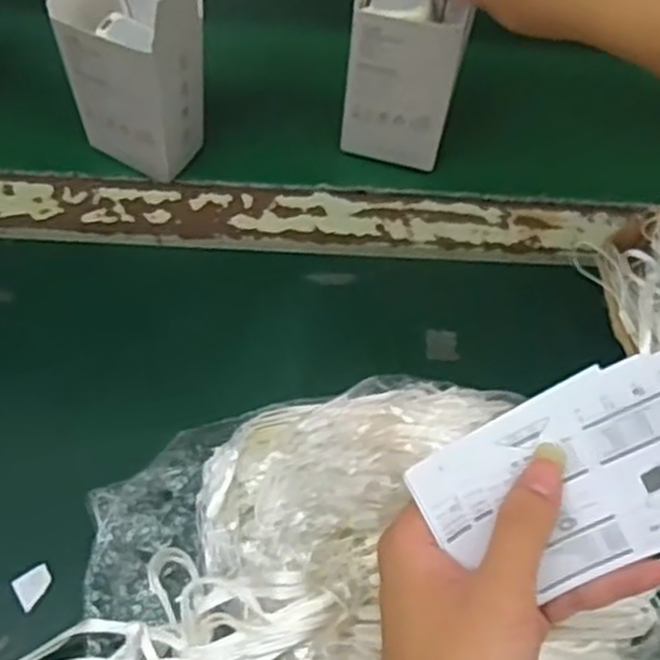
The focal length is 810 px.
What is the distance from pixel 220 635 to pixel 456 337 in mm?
212

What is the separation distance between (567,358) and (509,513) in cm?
16.7

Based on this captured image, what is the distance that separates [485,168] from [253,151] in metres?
0.159

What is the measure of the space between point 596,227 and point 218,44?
1.253 feet

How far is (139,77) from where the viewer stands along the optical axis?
441 mm

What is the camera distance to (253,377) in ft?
1.498

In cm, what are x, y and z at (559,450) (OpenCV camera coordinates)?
(9.2, 4.8, 32.4)

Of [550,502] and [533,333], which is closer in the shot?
[550,502]

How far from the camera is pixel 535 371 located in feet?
1.471

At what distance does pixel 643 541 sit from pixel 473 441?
76 millimetres

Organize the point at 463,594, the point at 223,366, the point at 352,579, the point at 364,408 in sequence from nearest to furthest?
the point at 463,594
the point at 352,579
the point at 364,408
the point at 223,366

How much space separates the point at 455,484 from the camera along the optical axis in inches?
12.58

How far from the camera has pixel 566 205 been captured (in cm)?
52.9

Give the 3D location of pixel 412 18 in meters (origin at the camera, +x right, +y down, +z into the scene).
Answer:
(0.045, -0.171, 0.450)

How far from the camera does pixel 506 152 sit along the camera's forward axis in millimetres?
555

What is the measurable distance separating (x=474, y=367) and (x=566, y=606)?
0.156 metres

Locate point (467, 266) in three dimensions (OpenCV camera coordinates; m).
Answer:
(0.082, -0.038, 0.487)

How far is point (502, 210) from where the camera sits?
1.678ft

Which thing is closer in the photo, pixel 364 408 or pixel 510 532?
pixel 510 532

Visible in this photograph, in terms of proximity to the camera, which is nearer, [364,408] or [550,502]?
[550,502]

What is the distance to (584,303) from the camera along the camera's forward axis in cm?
47.3

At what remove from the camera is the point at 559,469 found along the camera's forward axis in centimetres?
32.1

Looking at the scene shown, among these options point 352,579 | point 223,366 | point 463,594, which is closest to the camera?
point 463,594
